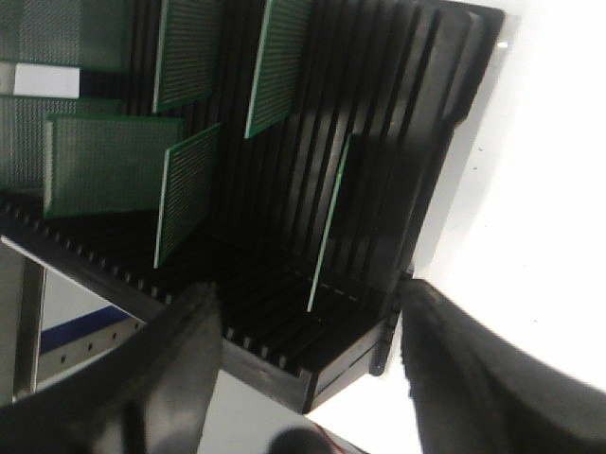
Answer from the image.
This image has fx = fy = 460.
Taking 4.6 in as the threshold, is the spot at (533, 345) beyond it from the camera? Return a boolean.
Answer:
true
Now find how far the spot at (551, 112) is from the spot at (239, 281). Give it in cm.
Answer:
They're about 17.4 cm apart.
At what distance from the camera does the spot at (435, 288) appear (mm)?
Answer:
About 109 mm from the camera.
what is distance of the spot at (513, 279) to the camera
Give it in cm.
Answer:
Roughly 23.5 cm.
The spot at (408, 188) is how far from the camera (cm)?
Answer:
Maybe 22.9 cm.
